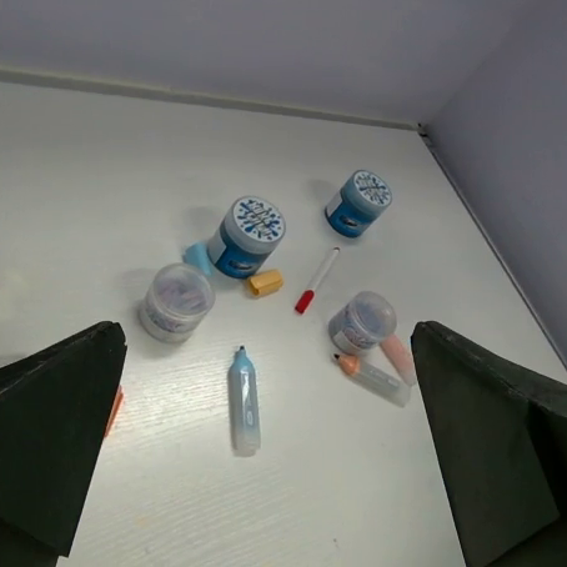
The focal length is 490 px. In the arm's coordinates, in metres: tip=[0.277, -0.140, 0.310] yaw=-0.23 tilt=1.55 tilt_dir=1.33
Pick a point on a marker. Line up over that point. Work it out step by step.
Marker: pixel (245, 419)
Where the gripper would land: (96, 518)
Offset right in the image ≈ 0.112 m
Offset up in the image ≈ 0.092 m
Image right, in the arm's axes = (cos(yaw), sin(yaw)) = (cos(-0.23), sin(-0.23)) = (0.974, -0.228)
Image up, in the arm's axes = (-sin(yaw), cos(yaw)) = (0.228, 0.974)
Move = offset right × image right + offset up × image up = 0.112 × (0.974, -0.228) + 0.092 × (0.228, 0.974) = (0.130, 0.064) m
Goal = tip + move = (0.277, -0.140) + (0.130, 0.064) = (0.407, -0.076) m
Distance to move = √(0.130² + 0.064²) = 0.145 m
Already lined up (within 0.02 m)? 0.145 ≥ 0.02, so no
